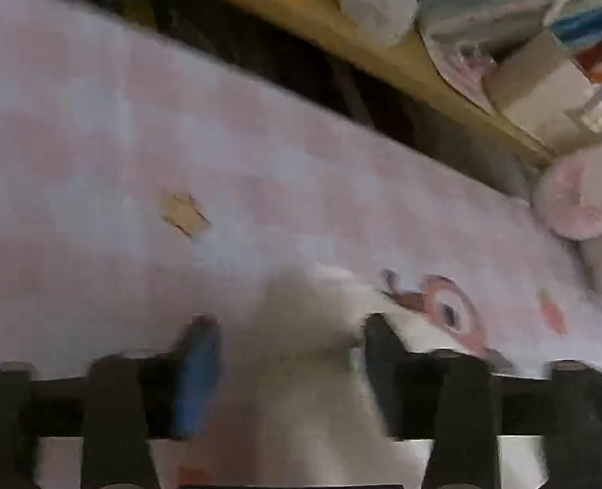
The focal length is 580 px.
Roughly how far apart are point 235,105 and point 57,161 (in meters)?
0.111

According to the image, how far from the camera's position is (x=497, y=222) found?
0.426 metres

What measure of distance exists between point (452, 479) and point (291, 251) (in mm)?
189

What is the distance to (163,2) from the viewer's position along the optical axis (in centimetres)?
36.4

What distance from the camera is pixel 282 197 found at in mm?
267

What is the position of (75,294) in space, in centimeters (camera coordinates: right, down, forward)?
(-7.0, 1.7, 17.2)

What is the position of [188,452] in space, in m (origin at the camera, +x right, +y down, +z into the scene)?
(-0.034, 0.064, 0.168)

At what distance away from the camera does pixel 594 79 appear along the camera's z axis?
0.431 meters

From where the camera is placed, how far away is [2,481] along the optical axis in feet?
0.201

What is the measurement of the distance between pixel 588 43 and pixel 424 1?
6.96 inches

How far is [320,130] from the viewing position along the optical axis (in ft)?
1.052

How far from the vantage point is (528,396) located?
0.286ft

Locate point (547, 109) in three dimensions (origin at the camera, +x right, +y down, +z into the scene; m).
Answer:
(0.208, -0.110, 0.449)

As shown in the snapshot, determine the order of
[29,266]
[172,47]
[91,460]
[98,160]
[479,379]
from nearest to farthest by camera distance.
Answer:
1. [91,460]
2. [479,379]
3. [29,266]
4. [98,160]
5. [172,47]

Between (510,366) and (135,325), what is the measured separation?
0.763 ft

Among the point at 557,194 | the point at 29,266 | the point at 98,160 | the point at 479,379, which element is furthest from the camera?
the point at 557,194

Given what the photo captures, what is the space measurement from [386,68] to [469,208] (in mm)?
120

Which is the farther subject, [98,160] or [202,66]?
[202,66]

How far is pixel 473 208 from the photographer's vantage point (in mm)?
408

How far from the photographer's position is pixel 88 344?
0.167 metres

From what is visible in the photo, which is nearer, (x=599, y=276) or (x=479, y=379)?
(x=479, y=379)
